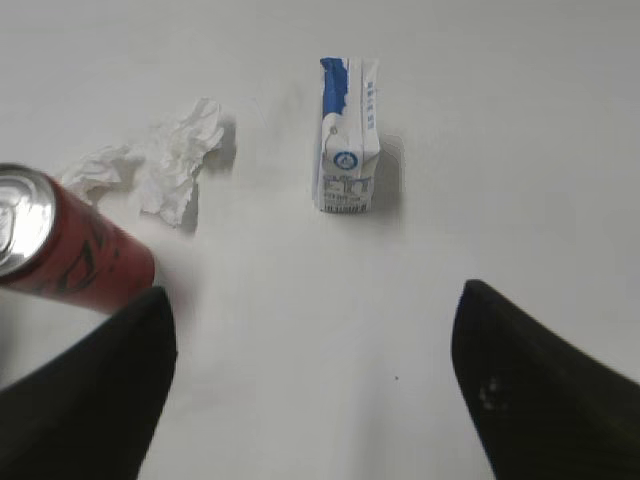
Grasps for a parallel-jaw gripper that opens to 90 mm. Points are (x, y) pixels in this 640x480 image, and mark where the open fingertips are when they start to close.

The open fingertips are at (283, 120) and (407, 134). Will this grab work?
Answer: Yes

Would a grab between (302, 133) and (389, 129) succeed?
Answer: Yes

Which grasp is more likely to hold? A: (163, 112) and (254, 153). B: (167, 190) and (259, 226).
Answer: A

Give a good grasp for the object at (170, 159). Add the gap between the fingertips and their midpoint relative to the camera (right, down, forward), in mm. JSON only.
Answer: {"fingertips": [[151, 128], [238, 173]], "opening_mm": 79, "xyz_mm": [-98, -54, 378]}

